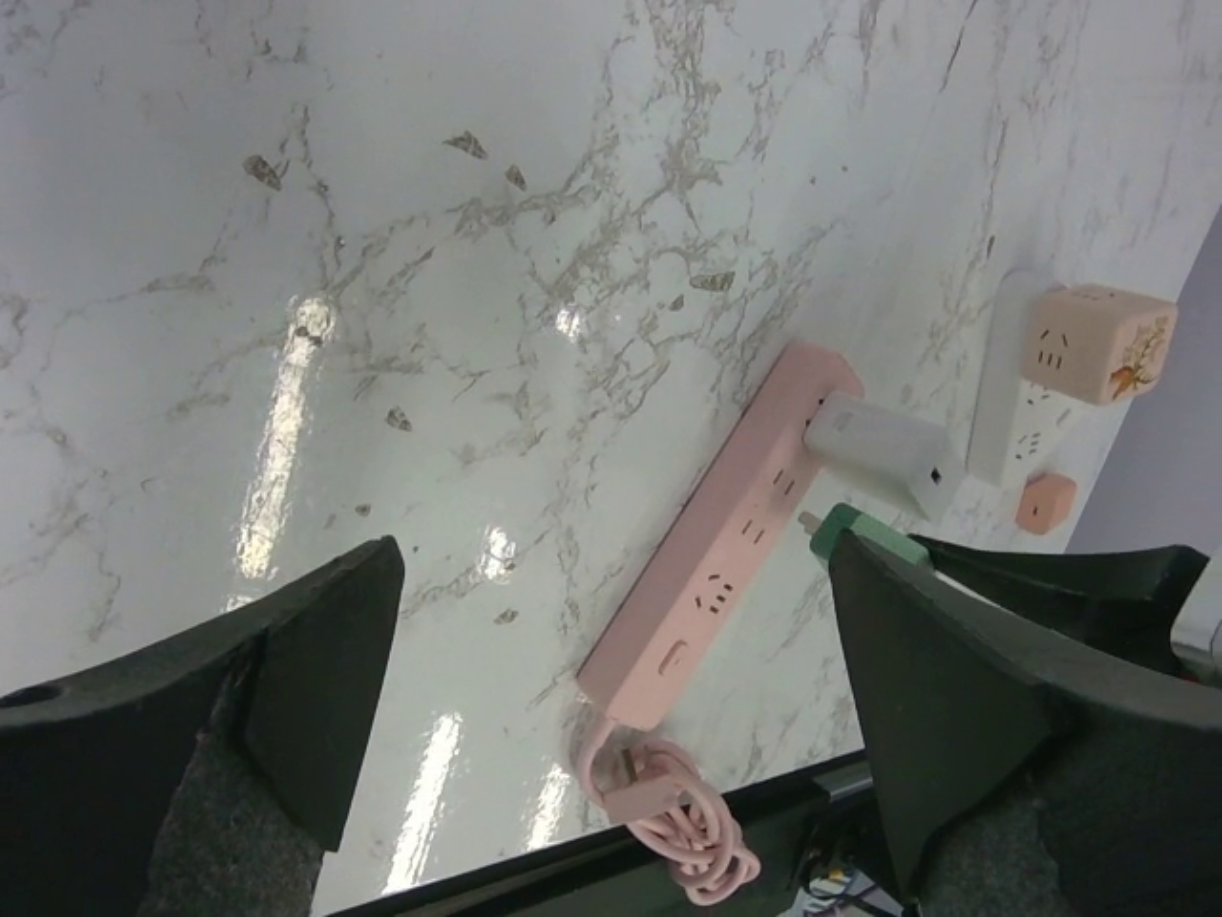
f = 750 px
Which 3D move takes the pink power strip at pixel <715, 549> to the white plug at pixel <902, 457>, stated as camera left/right, up/down and forward/back distances?
A. 7.9 cm right; 4.2 cm down; 2.2 cm back
B. 7.9 cm right; 4.2 cm up; 2.2 cm back
C. 7.9 cm left; 4.2 cm up; 2.2 cm back
D. 7.9 cm left; 4.2 cm down; 2.2 cm back
B. 7.9 cm right; 4.2 cm up; 2.2 cm back
Considering only width, is the pink power strip at pixel <715, 549> too wide to pass between fingers opened to 6.5 cm?
A. No
B. Yes
A. No
Robot gripper fingers open to 2.1 cm: is the white plug at pixel <902, 457> too wide to fit between them?
A. No
B. Yes
B. Yes
